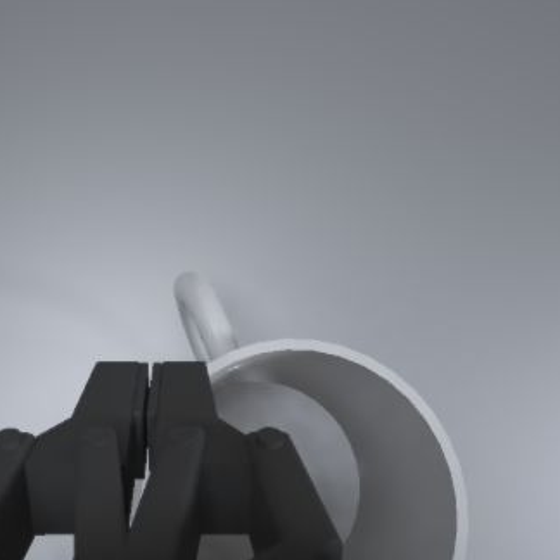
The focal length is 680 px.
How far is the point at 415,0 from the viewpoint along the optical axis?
355 millimetres

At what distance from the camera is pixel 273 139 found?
32.7 cm

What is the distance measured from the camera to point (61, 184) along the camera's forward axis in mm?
308

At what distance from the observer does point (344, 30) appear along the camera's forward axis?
0.346 m

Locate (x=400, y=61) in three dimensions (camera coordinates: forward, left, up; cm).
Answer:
(34.6, -5.8, 10.7)

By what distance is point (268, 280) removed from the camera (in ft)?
1.019

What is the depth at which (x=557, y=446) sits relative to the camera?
12.25 inches

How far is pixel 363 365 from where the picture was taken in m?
0.196

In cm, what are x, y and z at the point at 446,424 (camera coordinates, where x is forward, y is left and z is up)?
(30.7, -7.2, -6.3)

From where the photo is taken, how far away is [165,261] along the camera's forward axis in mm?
306

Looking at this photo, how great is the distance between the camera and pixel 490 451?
1.005 ft

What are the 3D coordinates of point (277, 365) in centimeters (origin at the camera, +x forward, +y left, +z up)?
(23.3, 0.1, -2.9)
